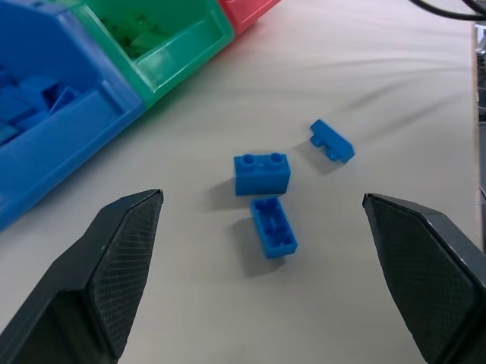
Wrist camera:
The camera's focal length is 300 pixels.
Q: Do you know how wide the narrow blue block at (279, 243) is? (Unit: cm)
A: 1.7 centimetres
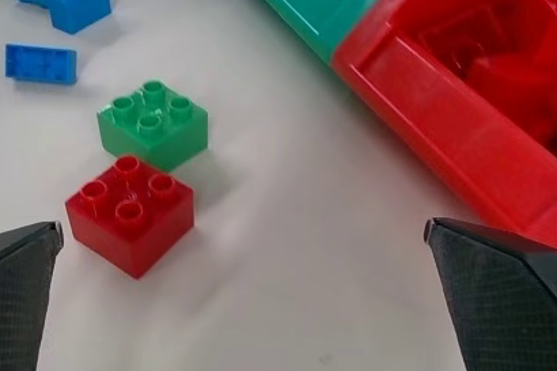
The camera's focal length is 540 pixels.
Q: Do you know how wide the red block at (128, 214) is? (Unit: cm)
A: 3.5 centimetres
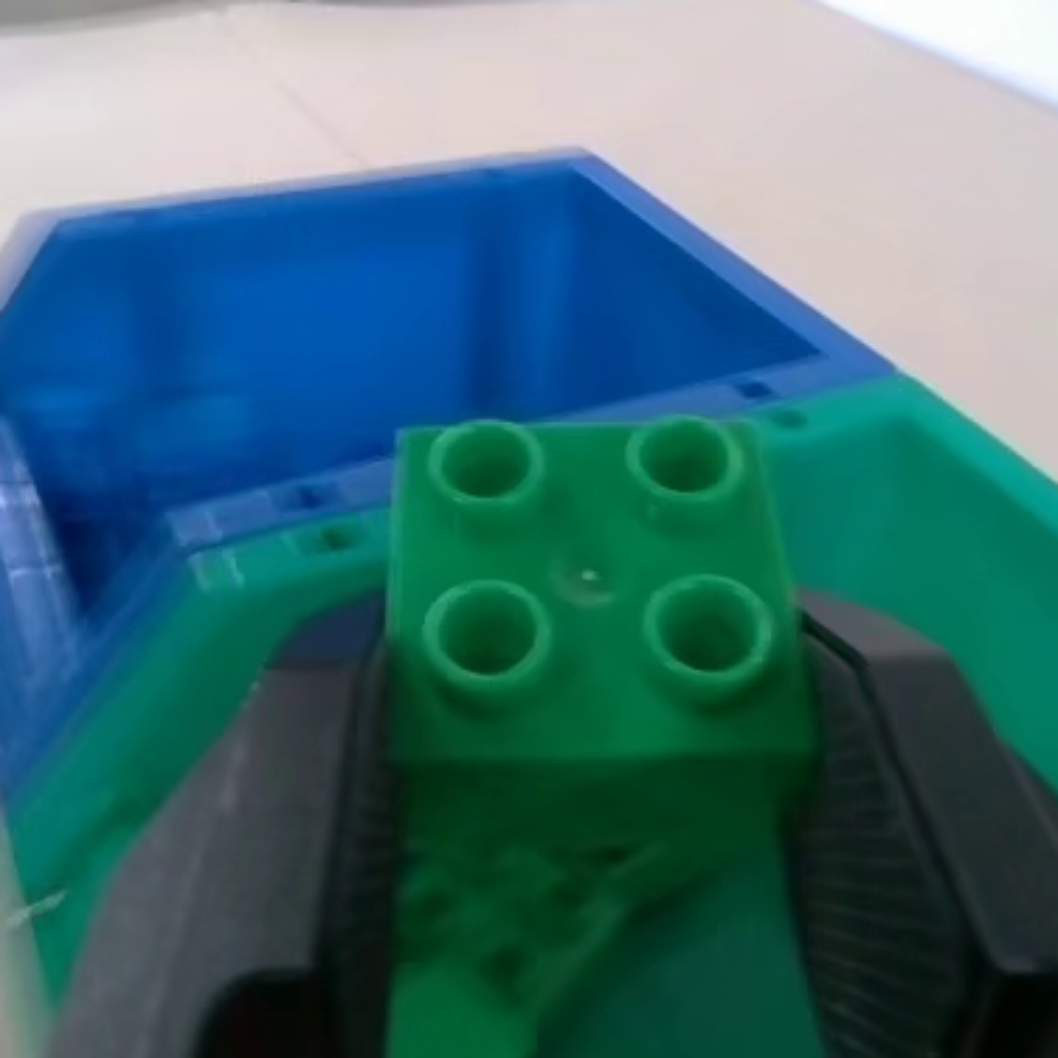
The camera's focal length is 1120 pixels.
Q: Do you know how wide the green block at (589, 597) is? (Unit: cm)
A: 3.0 centimetres
